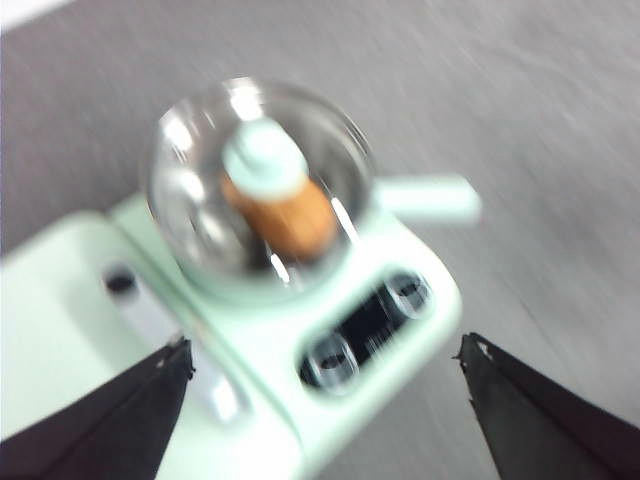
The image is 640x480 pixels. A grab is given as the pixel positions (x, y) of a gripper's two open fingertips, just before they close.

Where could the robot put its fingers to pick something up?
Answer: [[151, 364], [205, 322]]

